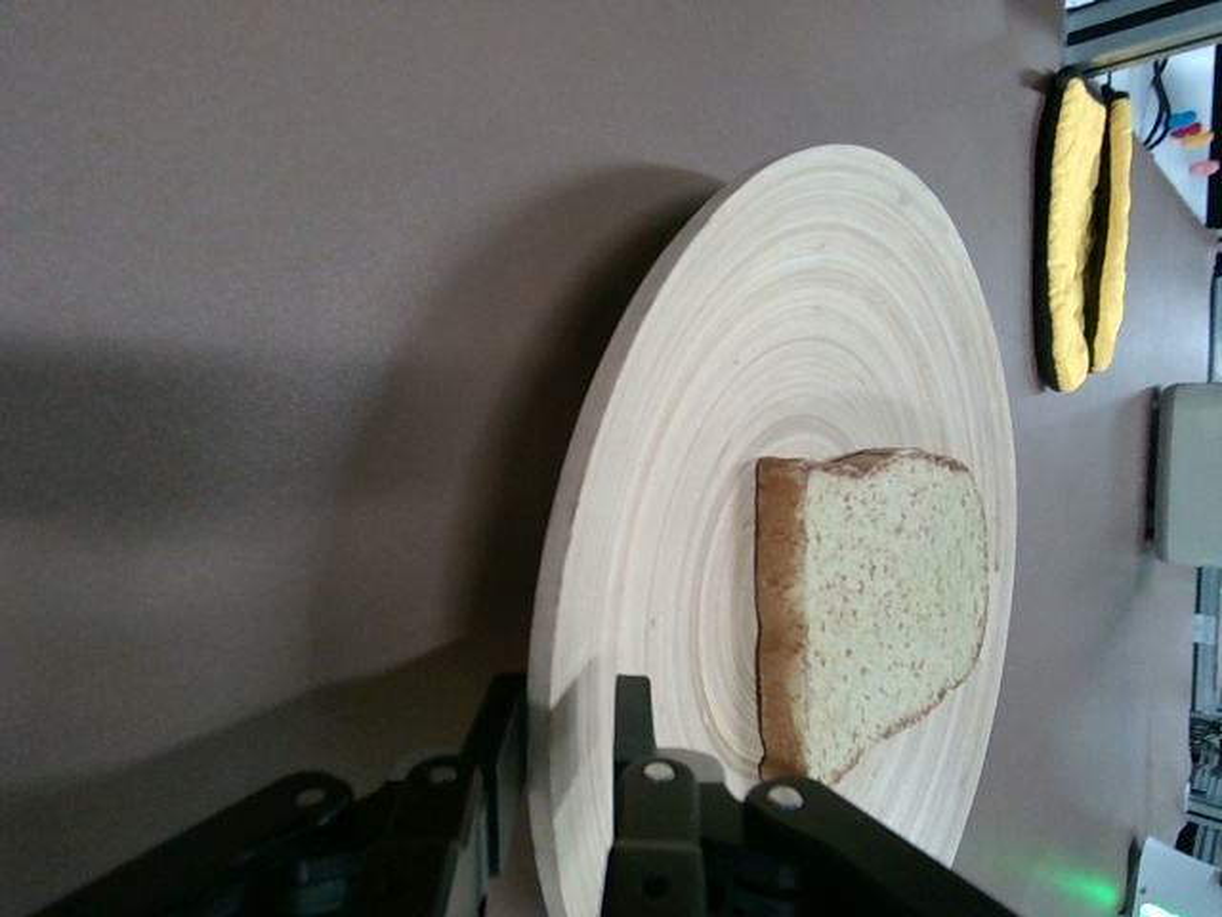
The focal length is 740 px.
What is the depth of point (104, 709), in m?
0.129
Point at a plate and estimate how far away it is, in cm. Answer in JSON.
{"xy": [821, 308], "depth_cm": 25.7}
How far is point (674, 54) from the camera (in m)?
0.237
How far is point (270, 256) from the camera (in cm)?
14.7
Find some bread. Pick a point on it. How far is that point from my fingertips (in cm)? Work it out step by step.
Where the fingertips would meet: at (570, 746), depth ≈ 16.4 cm
Bread: at (888, 602), depth ≈ 28.4 cm
Ahead = object depth - fingertip depth = 28.4 - 16.4 = 12.0 cm
Right of the fingertips ≈ 11.5 cm
Down from the fingertips ≈ -1.0 cm
Distance = sqrt(ahead^2 + right^2 + down^2) = sqrt(12.0^2 + 11.5^2 + (-1.0)^2) = 16.7 cm
